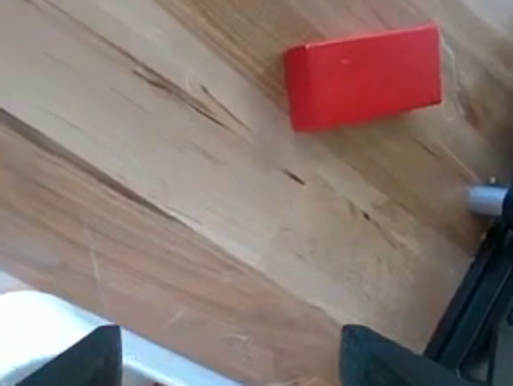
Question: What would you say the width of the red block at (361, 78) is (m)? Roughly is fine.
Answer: 0.03m

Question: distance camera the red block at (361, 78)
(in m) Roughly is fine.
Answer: 0.21m

